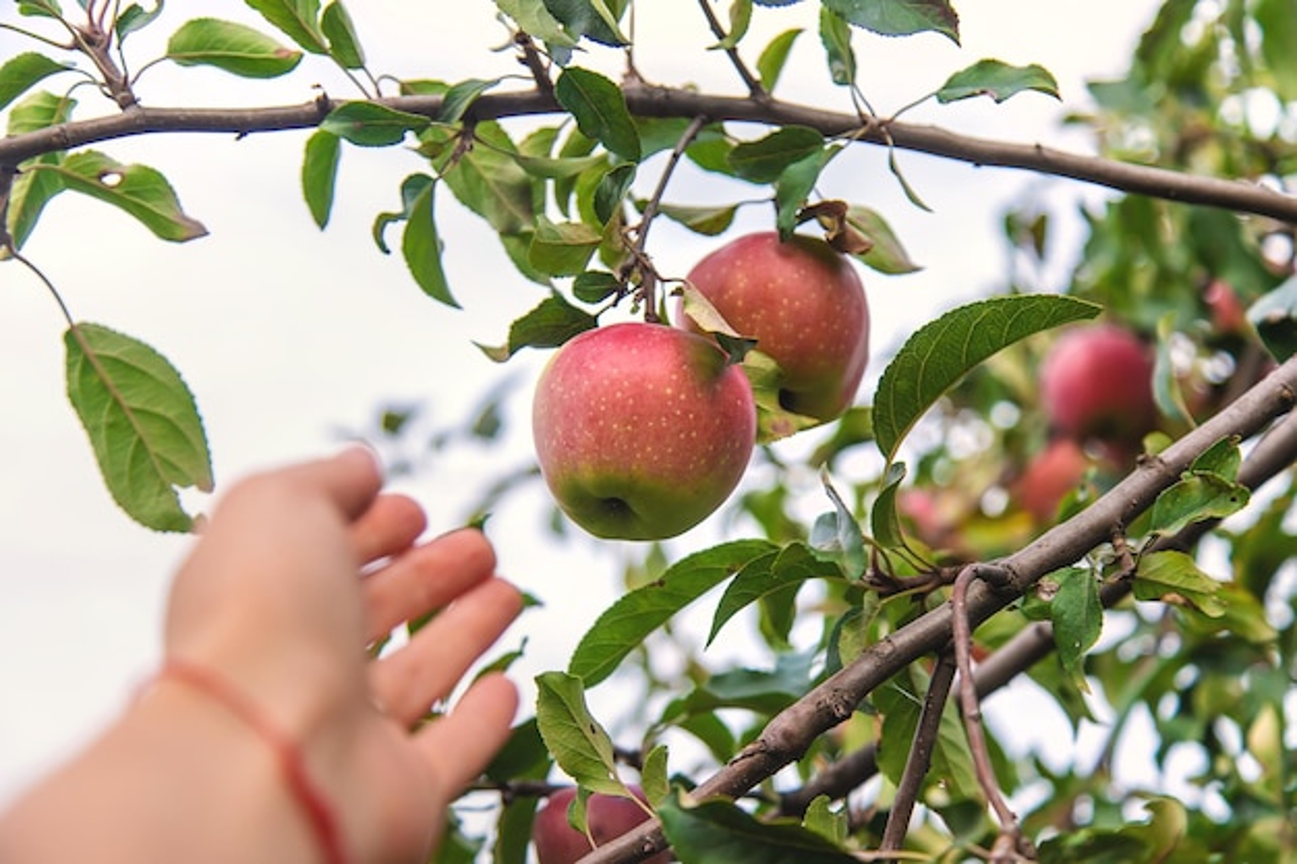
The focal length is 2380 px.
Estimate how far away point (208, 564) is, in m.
0.561
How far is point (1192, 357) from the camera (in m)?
1.358
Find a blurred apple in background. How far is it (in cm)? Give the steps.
Position in the image: (1099, 386)
Edges: (1065, 332), (1136, 442)
Size in the image = sqrt((1136 - 1065)^2 + (442 - 332)^2) = 131 px
Actual size ≈ 8.1 cm
Depth = focal length * actual size / size in the image = 2380 * 8.1 / 131 = 147.2 cm
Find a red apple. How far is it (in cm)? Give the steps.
Position in the image: (643, 429)
Edges: (535, 442), (755, 415)
Size in the image = sqrt((755 - 535)^2 + (442 - 415)^2) = 222 px
Actual size ≈ 7.5 cm
Depth = focal length * actual size / size in the image = 2380 * 7.5 / 222 = 80.4 cm
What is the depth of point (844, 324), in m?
0.875
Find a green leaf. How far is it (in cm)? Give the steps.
Position in the image: (960, 355)
Edges: (875, 411), (1072, 297)
Size in the image = sqrt((1072 - 875)^2 + (411 - 297)^2) = 228 px
Actual size ≈ 7.5 cm
Depth = focal length * actual size / size in the image = 2380 * 7.5 / 228 = 78.3 cm
